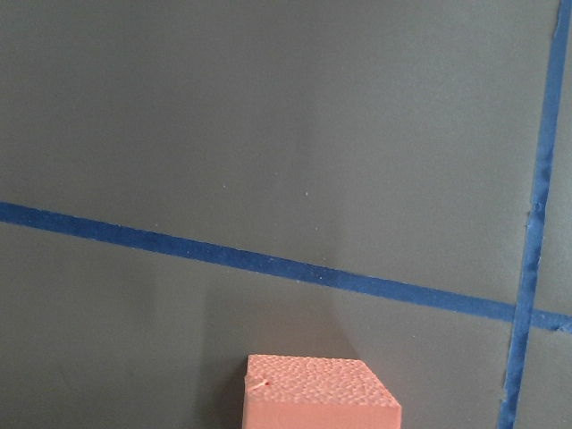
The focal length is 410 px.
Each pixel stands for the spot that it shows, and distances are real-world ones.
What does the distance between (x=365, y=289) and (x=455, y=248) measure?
51mm

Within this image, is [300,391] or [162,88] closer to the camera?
[300,391]

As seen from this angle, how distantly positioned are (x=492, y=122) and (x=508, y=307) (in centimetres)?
9.7

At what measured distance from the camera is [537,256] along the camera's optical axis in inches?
8.57

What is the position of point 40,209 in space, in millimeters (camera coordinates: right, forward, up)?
(-117, 197, 3)

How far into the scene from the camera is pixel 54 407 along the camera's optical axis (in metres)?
0.194

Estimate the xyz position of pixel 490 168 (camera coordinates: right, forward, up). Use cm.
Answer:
(10.6, 21.5, 2.5)

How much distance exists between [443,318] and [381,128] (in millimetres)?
102

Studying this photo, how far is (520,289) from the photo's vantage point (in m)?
0.216

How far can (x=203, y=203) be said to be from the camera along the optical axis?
20.3 cm

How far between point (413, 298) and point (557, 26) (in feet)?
0.546

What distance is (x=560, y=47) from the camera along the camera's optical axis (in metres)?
0.221

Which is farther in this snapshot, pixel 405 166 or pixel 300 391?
pixel 405 166

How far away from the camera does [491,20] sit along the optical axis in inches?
8.62

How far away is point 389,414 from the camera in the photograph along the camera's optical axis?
141mm

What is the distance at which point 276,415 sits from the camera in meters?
0.137

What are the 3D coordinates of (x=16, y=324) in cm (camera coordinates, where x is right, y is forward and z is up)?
(-12.6, 19.4, -5.1)

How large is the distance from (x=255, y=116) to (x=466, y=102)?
4.32 inches

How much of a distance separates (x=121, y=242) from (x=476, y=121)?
0.622ft

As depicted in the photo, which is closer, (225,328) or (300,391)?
(300,391)

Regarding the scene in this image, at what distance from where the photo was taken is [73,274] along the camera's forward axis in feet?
0.645
